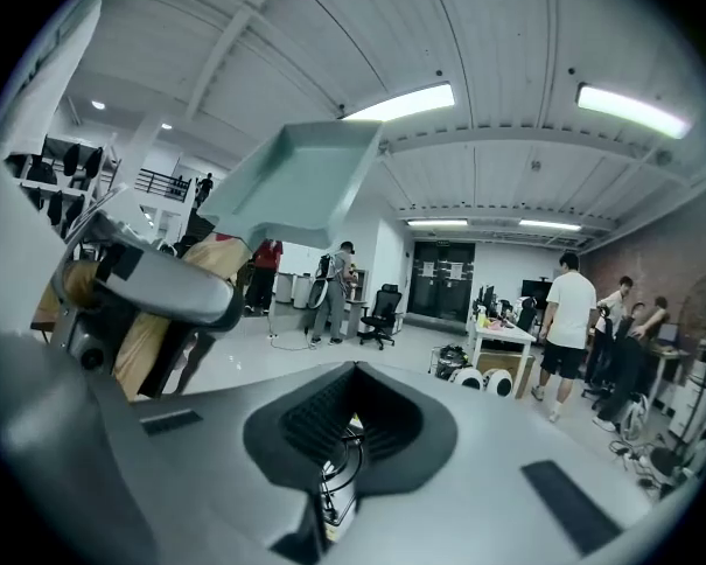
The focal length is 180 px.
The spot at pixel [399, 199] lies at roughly 3.21 m from the camera.
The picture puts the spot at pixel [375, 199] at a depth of 3.30 m.
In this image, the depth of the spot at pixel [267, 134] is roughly 1.82 m.
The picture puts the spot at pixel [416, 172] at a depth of 2.27 m.
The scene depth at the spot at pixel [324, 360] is 2.15 m.
